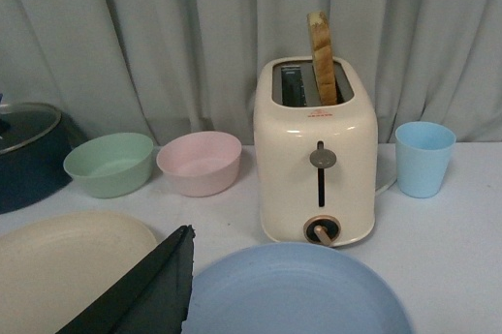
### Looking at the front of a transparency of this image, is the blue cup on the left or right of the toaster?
right

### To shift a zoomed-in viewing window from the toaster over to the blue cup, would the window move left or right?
right

